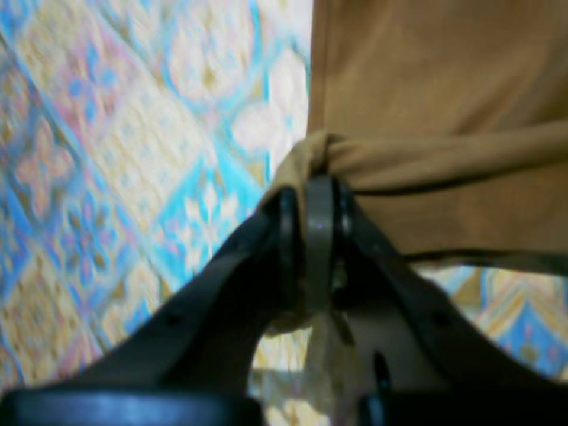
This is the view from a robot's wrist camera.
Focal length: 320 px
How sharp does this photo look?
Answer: Quite blurry overall.
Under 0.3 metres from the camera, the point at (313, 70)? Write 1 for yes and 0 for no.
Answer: 1
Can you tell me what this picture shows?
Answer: A dark gripper is in front of a brown piece of fabric that is partly raised and folded, above a surface with a colourful tile-like pattern.
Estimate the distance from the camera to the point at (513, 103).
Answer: Close to 0.145 metres.
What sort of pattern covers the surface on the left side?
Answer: It has a patchwork of diamond-shaped, tile-like panels with ornate motifs in blue, white, yellow and reddish tones.
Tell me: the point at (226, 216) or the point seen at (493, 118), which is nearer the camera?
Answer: Pretty sure it's the point seen at (493, 118).
